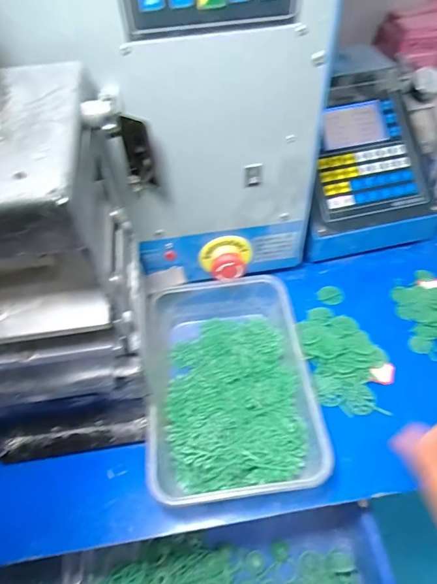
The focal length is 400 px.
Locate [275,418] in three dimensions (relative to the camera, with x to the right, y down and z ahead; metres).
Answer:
(0.052, 0.115, 0.363)

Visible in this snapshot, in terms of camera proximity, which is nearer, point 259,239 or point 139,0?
point 139,0

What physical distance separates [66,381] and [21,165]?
166 millimetres

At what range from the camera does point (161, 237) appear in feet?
1.37

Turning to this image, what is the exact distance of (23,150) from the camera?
19.7 centimetres

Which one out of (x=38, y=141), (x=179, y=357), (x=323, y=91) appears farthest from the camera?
(x=179, y=357)

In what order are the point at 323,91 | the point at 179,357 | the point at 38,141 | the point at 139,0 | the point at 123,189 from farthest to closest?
the point at 179,357 > the point at 123,189 > the point at 323,91 > the point at 139,0 > the point at 38,141

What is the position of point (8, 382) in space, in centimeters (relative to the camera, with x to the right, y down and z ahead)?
(-14.8, 6.4, 28.2)

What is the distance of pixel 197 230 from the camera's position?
0.43 meters

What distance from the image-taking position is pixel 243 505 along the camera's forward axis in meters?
0.35

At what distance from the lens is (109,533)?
1.105 ft

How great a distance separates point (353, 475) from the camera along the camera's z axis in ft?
1.14

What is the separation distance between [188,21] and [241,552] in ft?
1.64

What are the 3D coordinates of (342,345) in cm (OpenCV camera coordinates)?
(12.7, 5.5, 41.0)

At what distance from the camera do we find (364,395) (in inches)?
15.27

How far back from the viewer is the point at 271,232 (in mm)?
438

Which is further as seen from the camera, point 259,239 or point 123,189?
point 259,239

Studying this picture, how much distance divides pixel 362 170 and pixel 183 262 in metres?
0.24

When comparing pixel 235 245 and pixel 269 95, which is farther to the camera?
pixel 235 245

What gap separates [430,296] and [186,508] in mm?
341

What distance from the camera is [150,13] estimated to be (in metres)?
0.27

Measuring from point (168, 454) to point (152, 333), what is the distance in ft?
0.40

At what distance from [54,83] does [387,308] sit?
389mm
